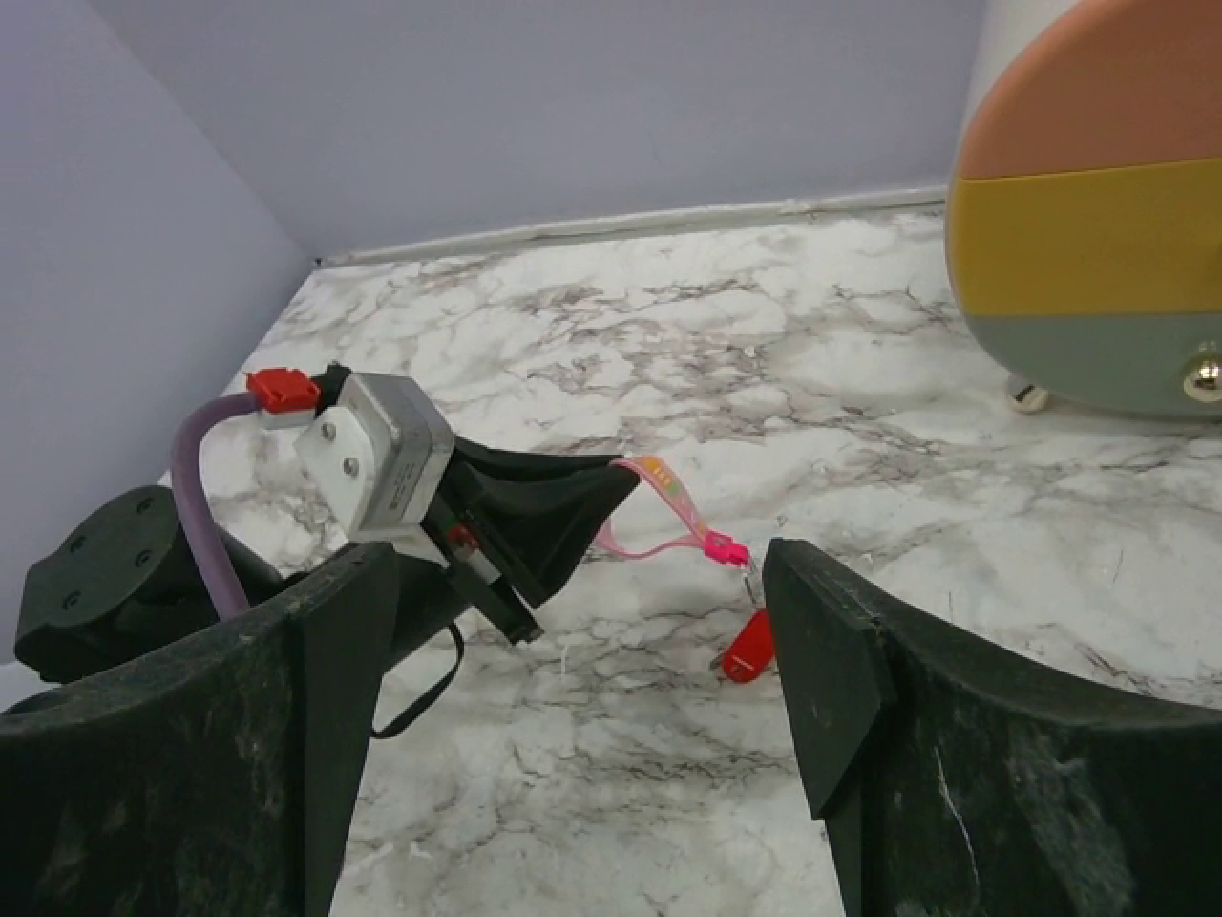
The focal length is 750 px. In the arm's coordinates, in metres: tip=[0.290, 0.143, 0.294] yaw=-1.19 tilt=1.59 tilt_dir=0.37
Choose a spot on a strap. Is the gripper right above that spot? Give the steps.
Strap: at (674, 501)
Where the gripper would land: (819, 866)
Gap right in the picture ≈ -0.027 m
Gap up in the picture ≈ 0.152 m
Picture right, in the arm's axes = (cos(yaw), sin(yaw)) = (cos(-1.19), sin(-1.19)) = (0.372, -0.928)
Picture up, in the arm's axes = (-sin(yaw), cos(yaw)) = (0.928, 0.372)
Move = gap right × picture right + gap up × picture up = -0.027 × (0.372, -0.928) + 0.152 × (0.928, 0.372) = (0.131, 0.082) m
Goal = tip + move = (0.290, 0.143) + (0.131, 0.082) = (0.421, 0.225) m
Length of the move = √(0.131² + 0.082²) = 0.155 m
Lined up (within 0.02 m)? 0.155 ≥ 0.02, so no
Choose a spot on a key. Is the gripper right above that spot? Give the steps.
Key: at (747, 648)
Where the gripper would land: (819, 866)
Gap right in the picture ≈ -0.017 m
Gap up in the picture ≈ 0.109 m
Picture right, in the arm's axes = (cos(yaw), sin(yaw)) = (cos(-1.19), sin(-1.19)) = (0.372, -0.928)
Picture up, in the arm's axes = (-sin(yaw), cos(yaw)) = (0.928, 0.372)
Move = gap right × picture right + gap up × picture up = -0.017 × (0.372, -0.928) + 0.109 × (0.928, 0.372) = (0.095, 0.056) m
Goal = tip + move = (0.290, 0.143) + (0.095, 0.056) = (0.385, 0.199) m
Length of the move = √(0.095² + 0.056²) = 0.110 m
Lined up (within 0.02 m)? 0.110 ≥ 0.02, so no
